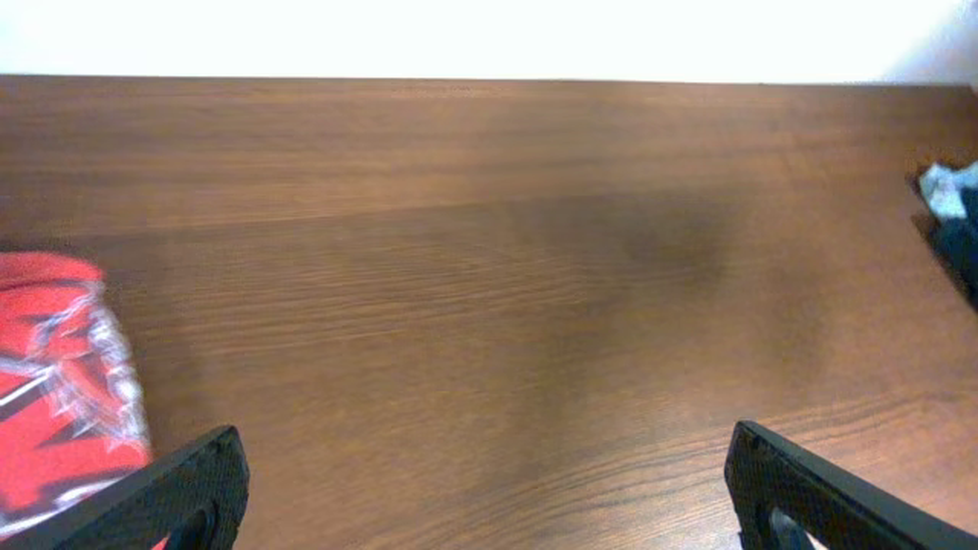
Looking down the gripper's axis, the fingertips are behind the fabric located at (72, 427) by 121 millimeters.
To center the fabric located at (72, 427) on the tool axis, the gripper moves 214 millimeters to the left and 108 millimeters down.
